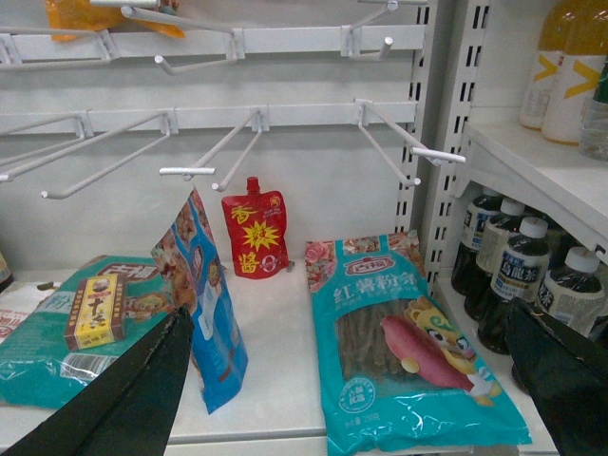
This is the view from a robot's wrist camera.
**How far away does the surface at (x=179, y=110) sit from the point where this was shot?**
approx. 0.541 m

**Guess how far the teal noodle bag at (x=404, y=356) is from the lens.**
approx. 0.438 m

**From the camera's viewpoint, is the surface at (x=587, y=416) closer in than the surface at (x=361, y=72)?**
yes

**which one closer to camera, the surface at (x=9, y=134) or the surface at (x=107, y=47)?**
the surface at (x=107, y=47)

